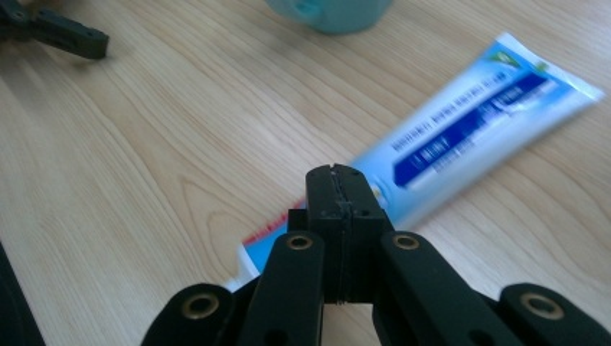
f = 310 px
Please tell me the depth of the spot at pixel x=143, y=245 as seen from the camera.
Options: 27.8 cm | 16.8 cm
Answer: 16.8 cm
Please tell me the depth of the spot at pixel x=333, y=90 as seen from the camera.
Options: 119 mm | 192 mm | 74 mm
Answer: 192 mm
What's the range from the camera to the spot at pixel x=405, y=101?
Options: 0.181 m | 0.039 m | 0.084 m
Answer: 0.181 m
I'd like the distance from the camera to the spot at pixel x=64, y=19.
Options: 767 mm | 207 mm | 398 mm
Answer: 207 mm
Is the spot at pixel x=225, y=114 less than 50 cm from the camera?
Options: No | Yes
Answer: Yes
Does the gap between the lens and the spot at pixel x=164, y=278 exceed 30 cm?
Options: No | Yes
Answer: No
